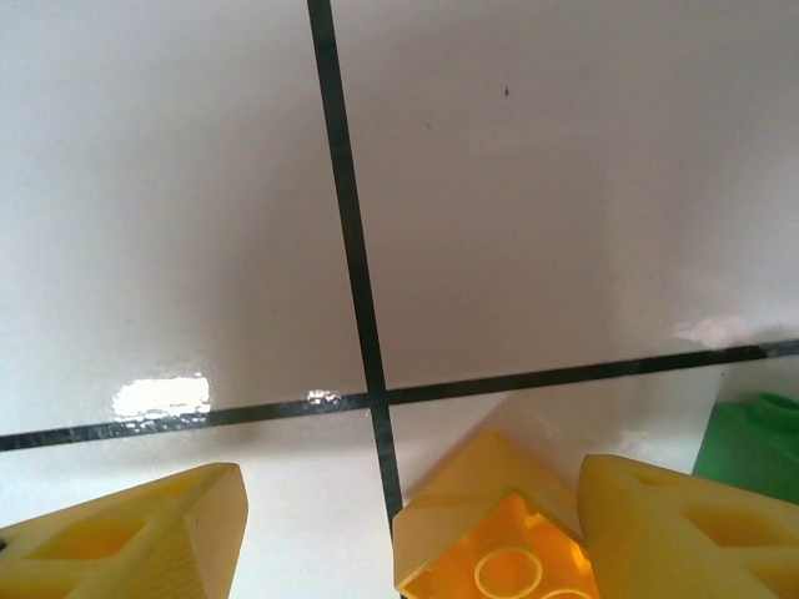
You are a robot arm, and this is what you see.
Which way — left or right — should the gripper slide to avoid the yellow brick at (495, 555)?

left

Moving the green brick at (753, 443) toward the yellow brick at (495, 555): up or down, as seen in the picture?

down

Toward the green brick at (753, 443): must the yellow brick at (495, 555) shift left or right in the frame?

right

